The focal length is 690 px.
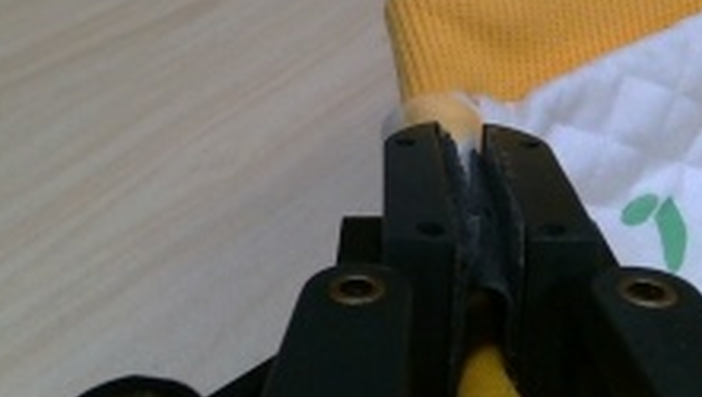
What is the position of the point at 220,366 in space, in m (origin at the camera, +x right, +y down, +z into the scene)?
(-0.037, 0.048, 0.206)

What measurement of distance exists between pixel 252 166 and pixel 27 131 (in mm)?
79

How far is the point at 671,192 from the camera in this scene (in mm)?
112

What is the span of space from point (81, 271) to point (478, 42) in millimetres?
163

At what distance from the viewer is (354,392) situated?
58 mm

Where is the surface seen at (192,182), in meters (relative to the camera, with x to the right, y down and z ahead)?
(-0.052, -0.006, 0.234)

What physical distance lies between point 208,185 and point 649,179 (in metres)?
0.156

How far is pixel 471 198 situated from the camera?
9.0cm

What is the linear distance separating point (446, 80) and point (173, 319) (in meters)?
0.141

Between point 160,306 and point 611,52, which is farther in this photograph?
point 160,306

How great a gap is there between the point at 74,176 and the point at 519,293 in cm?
19.4

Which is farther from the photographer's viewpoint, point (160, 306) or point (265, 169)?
point (265, 169)

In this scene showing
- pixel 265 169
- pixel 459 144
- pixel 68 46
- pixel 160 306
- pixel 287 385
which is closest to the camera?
pixel 287 385

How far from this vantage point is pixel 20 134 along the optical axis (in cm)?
24.4

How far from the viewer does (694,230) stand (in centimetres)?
11.2

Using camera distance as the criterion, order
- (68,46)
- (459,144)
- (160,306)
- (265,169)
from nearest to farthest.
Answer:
1. (459,144)
2. (160,306)
3. (265,169)
4. (68,46)

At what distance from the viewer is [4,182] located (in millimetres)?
235

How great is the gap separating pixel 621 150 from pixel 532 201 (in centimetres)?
3.7

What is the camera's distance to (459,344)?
82 millimetres

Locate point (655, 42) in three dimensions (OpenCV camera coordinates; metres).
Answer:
(0.049, -0.025, 0.106)

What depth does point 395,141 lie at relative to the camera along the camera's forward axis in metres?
0.093

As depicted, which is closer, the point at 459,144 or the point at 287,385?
the point at 287,385

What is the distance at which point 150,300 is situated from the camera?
0.215 m
